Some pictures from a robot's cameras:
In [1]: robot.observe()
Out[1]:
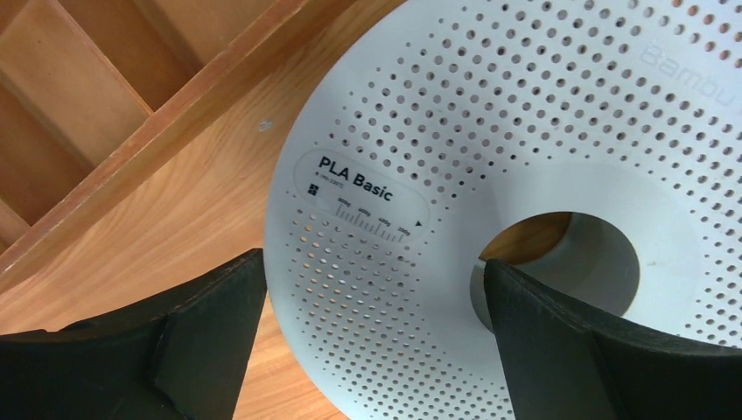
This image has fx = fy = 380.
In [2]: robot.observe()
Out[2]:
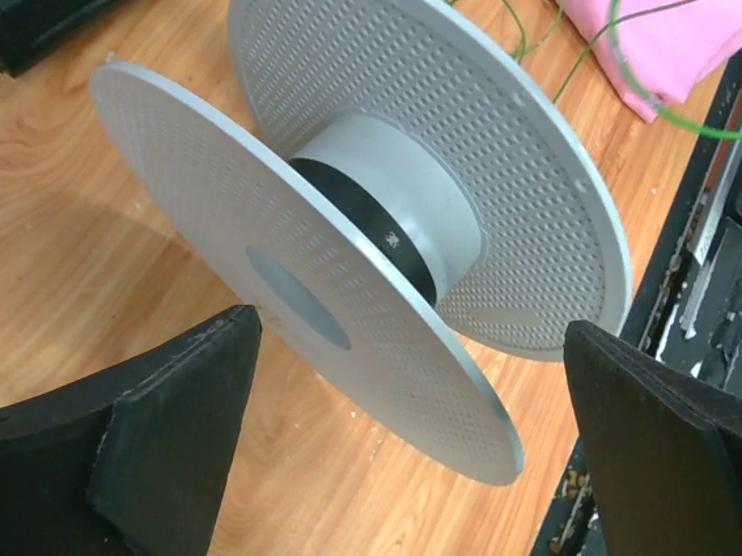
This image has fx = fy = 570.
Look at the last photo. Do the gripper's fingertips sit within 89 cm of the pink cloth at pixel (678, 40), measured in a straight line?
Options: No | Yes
Yes
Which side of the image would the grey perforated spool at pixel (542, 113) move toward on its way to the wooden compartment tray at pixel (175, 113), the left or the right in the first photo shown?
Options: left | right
left
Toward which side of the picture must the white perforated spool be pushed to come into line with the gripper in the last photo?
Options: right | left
right
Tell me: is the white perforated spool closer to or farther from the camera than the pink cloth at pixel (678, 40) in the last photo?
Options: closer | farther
closer
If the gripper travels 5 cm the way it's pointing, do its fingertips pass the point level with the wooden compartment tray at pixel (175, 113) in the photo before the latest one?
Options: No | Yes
Yes
